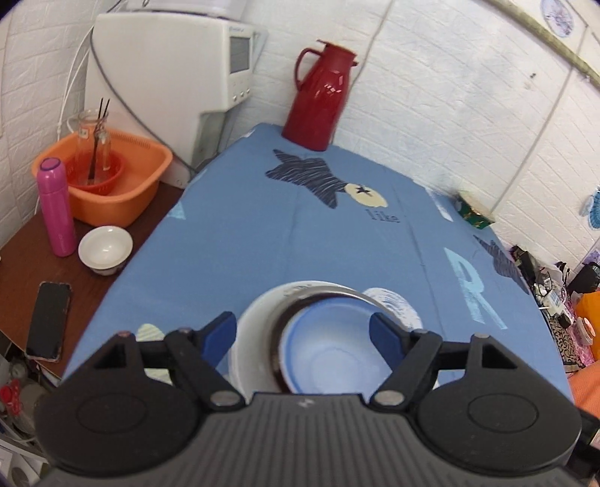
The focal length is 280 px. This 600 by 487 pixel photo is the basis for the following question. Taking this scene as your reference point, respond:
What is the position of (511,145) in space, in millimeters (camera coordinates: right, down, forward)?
(707, -364, 742)

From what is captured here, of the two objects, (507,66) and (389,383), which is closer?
(389,383)

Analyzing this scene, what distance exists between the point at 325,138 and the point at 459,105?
0.448 meters

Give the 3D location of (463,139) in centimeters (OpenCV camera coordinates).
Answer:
(50.3, -36.1, 76.5)

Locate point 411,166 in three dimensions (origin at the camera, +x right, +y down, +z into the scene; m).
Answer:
(0.334, -0.272, 0.849)

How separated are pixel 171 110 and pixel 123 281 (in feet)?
1.623

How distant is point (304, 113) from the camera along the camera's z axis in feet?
2.192

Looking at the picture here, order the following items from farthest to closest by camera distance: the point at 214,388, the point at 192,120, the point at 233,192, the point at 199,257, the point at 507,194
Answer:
the point at 507,194
the point at 192,120
the point at 233,192
the point at 199,257
the point at 214,388

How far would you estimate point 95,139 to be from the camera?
17.71 inches

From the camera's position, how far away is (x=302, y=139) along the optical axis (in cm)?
70.5

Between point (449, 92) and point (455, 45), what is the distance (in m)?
0.162

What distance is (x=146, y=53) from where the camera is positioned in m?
0.448

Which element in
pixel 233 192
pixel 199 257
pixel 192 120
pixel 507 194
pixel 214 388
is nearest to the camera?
pixel 214 388

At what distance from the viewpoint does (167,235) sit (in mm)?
322

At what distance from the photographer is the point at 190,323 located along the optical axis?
9.89 inches

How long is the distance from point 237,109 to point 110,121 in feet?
1.285

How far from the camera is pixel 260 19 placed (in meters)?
0.586

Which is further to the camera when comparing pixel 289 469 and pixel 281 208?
pixel 281 208

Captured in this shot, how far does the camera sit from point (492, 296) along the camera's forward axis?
50.7cm

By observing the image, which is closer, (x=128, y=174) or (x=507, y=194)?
(x=128, y=174)

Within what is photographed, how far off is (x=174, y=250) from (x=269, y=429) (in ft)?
1.000

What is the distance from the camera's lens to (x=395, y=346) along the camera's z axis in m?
0.109

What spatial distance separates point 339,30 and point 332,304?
2.494 feet
